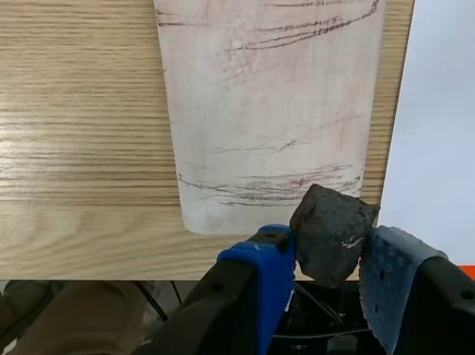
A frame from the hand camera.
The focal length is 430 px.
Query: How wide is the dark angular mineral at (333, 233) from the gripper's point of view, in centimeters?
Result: I'd estimate 2.3 cm.
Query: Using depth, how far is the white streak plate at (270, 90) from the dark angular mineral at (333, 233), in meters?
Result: Just about 0.045 m.
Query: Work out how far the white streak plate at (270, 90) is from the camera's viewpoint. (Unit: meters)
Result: Somewhere near 0.125 m.
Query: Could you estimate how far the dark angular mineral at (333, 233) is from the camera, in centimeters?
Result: 12.4 cm, roughly.
